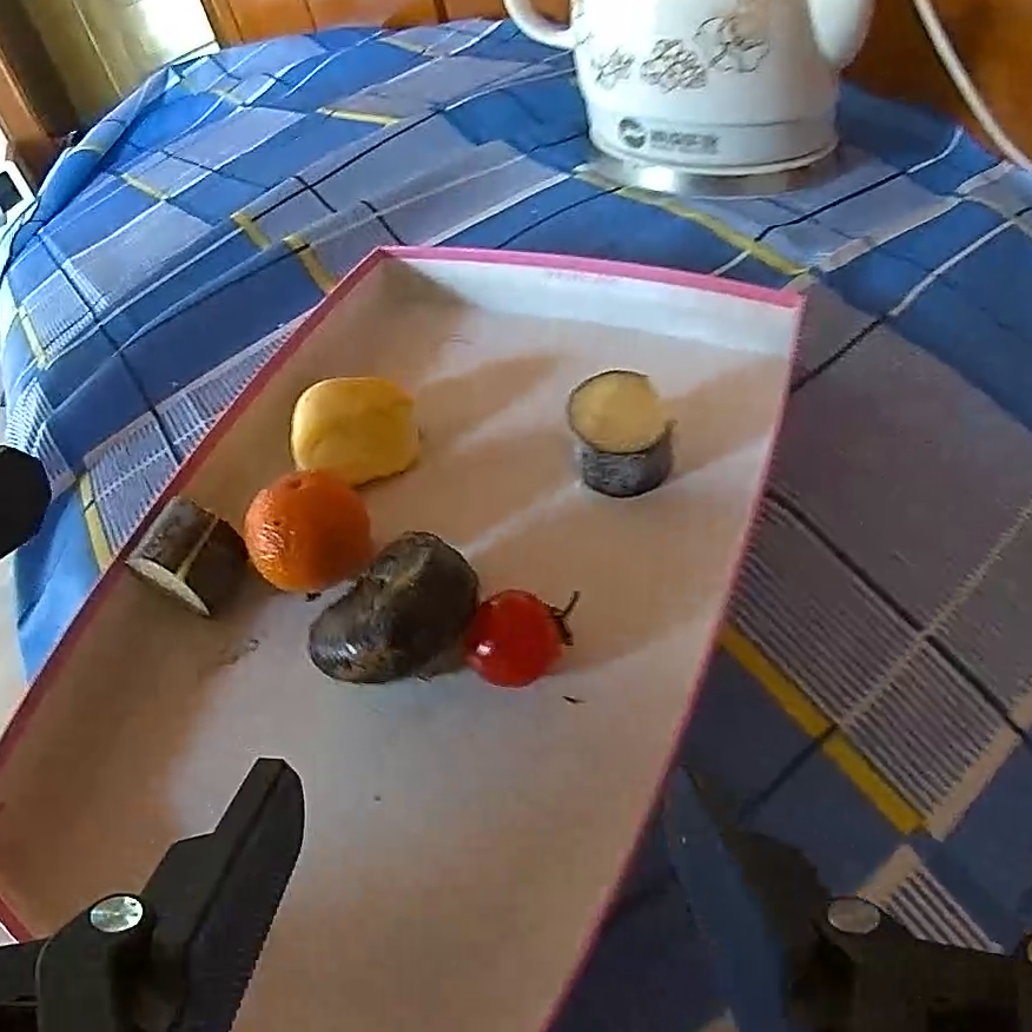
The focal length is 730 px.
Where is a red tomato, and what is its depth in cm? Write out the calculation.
Location: (517, 639)
Endpoints: (467, 634), (571, 643)
Apparent size = √((571 − 467)² + (643 − 634)²) = 104 px
Physical size ≈ 2.7 cm
Depth = focal length × physical size / apparent size = 730 × 2.7 / 104 = 19.0 cm
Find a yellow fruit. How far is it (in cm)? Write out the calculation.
Location: (358, 429)
Endpoints: (290, 432), (419, 432)
Apparent size = 419 − 290 = 129 px
Physical size ≈ 4.6 cm
Depth = focal length × physical size / apparent size = 730 × 4.6 / 129 = 26.0 cm
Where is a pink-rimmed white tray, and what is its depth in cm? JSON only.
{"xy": [617, 273], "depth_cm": 25.6}
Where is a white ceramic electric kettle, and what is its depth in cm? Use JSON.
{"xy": [706, 26], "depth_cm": 25.4}
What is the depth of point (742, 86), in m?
0.27
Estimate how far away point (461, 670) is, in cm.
20.7
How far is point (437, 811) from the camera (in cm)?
18.6
